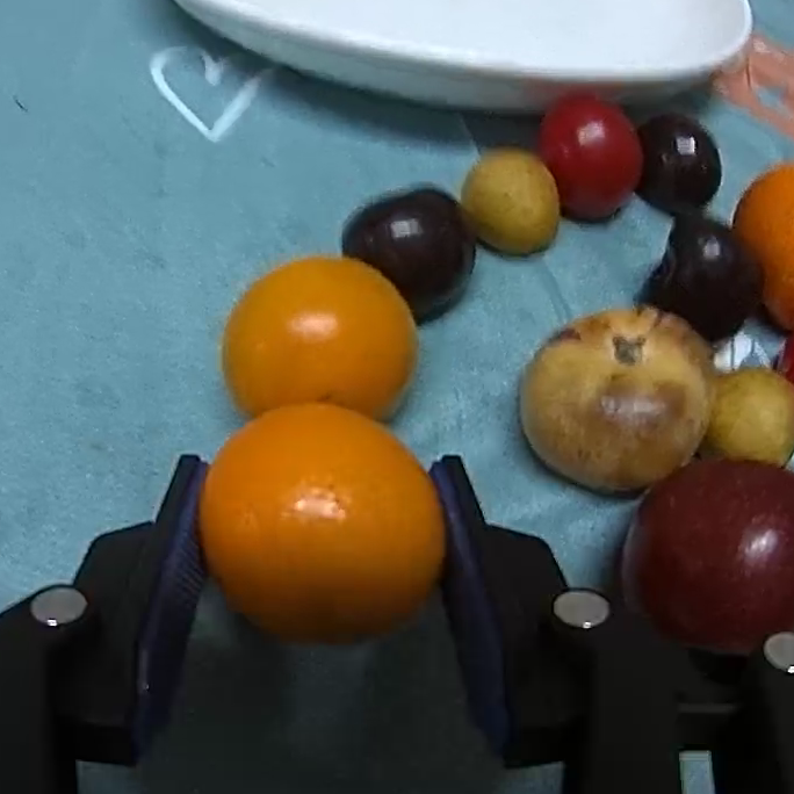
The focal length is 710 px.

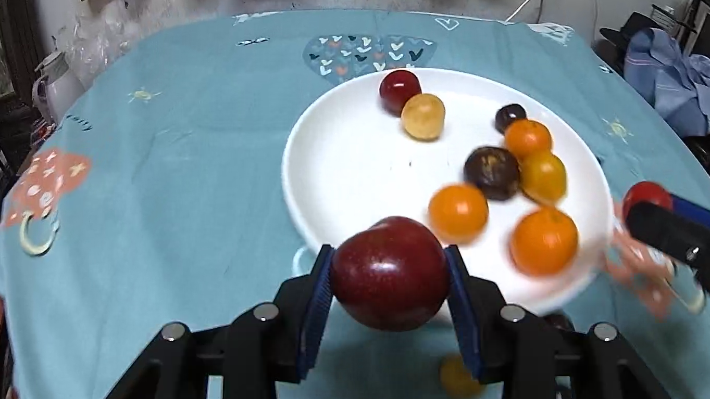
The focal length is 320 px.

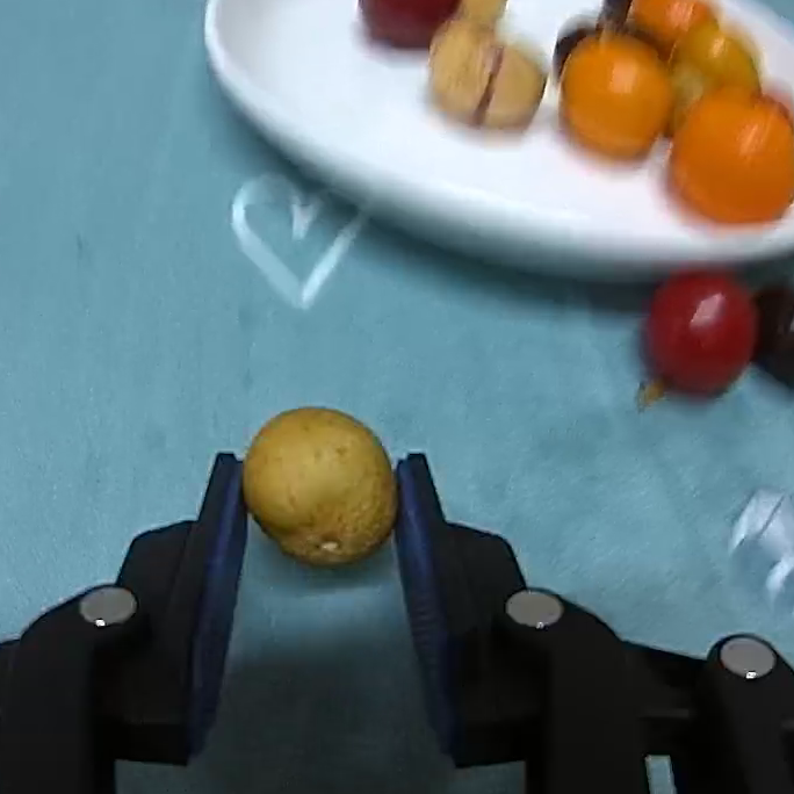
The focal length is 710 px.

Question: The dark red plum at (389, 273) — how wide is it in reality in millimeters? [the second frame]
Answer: 38

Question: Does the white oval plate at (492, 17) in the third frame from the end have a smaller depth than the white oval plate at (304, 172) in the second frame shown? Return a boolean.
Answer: False

